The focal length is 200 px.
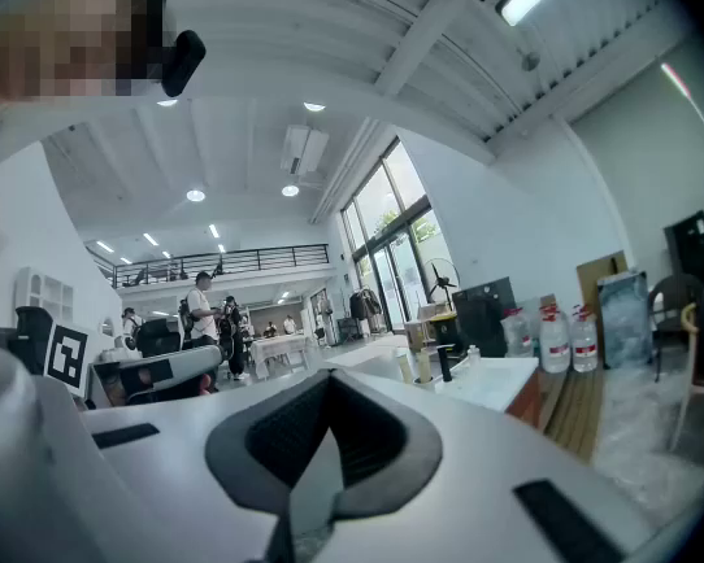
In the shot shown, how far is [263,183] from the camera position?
18.668 feet

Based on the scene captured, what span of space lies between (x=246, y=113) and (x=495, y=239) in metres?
5.829

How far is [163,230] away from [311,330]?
691.5cm

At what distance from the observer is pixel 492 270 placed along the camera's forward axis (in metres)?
2.522

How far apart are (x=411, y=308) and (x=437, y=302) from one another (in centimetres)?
106.1

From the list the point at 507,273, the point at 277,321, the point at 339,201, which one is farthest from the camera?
the point at 277,321

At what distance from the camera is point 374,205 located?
5121 mm

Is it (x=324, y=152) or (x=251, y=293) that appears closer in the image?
(x=324, y=152)

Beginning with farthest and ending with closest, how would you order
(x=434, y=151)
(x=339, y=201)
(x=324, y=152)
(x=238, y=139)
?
(x=339, y=201) > (x=324, y=152) > (x=238, y=139) > (x=434, y=151)

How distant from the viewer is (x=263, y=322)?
7.055m

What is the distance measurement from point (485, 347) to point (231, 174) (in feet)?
24.228

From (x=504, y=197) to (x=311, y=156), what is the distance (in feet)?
14.856

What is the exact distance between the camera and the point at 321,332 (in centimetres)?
684.1

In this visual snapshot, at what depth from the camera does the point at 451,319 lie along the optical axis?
2.616m

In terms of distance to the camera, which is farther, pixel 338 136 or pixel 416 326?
pixel 338 136

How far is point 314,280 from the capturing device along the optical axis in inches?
274.80

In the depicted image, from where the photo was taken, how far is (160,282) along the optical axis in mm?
4623

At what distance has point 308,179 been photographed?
225.23 inches

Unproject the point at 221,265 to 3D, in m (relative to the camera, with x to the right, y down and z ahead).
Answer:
(-4.213, -0.516, 5.499)

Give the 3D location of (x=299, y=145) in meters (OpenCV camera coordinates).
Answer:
(-1.254, -3.418, 4.179)

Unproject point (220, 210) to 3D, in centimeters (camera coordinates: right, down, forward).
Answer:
(-460.3, -251.0, 573.0)

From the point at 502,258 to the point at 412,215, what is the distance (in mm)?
2082

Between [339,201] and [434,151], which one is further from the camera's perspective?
[339,201]
